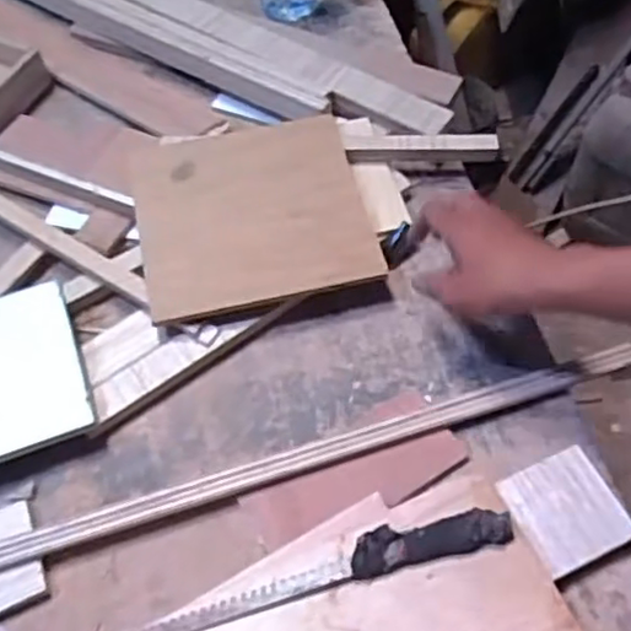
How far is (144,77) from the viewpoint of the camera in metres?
0.85

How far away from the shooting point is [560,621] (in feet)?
1.71

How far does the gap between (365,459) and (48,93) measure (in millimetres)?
558

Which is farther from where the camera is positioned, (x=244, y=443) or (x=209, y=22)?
(x=209, y=22)

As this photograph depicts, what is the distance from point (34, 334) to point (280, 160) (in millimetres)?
267

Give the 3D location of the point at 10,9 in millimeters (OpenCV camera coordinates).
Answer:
(-378, -379, 931)

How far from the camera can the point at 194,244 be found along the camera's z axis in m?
0.68

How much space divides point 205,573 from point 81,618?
3.60 inches

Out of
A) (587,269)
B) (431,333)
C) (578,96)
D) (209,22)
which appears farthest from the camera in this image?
(578,96)

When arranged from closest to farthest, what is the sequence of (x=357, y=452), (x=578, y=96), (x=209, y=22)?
(x=357, y=452)
(x=209, y=22)
(x=578, y=96)

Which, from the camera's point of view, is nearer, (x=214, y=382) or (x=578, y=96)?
(x=214, y=382)

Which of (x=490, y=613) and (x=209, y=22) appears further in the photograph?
(x=209, y=22)

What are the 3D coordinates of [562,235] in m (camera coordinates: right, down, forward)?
(0.523, -0.171, 1.642)

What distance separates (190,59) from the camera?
32.30 inches

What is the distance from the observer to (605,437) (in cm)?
143.0

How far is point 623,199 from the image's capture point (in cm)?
129.1

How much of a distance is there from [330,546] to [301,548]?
0.069ft

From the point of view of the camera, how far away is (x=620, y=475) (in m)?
1.41

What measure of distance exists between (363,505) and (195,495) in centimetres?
12.7

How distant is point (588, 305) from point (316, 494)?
0.24 meters

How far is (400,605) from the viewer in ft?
1.73

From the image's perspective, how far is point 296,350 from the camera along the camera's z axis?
0.67 metres

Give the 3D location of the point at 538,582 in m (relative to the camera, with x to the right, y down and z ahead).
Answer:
(0.150, 0.180, 0.536)
